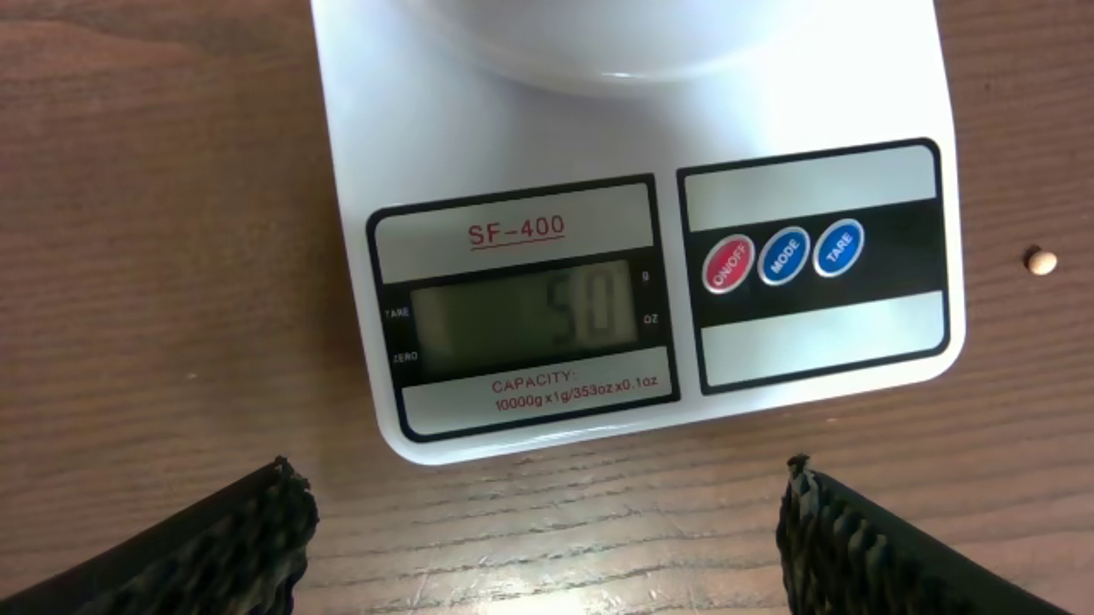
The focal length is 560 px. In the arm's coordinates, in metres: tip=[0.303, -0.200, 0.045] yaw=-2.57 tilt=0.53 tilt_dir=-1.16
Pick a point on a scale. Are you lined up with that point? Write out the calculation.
Scale: pixel (646, 173)
Going straight down, the gripper lands at: (531, 457)
Error right in the picture ≈ 0.026 m
Error up in the picture ≈ 0.068 m
Picture right, in the arm's axes = (cos(yaw), sin(yaw)) = (cos(-2.57), sin(-2.57)) = (-0.841, -0.541)
Picture up, in the arm's axes = (-sin(yaw), cos(yaw)) = (0.541, -0.841)
Move = error right × picture right + error up × picture up = 0.026 × (-0.841, -0.541) + 0.068 × (0.541, -0.841) = (0.015, -0.071) m
Goal = tip + move = (0.303, -0.200) + (0.015, -0.071) = (0.318, -0.271) m
Distance to move = √(0.015² + (-0.071)²) = 0.073 m
Lined up (within 0.02 m)? 0.073 ≥ 0.02, so no
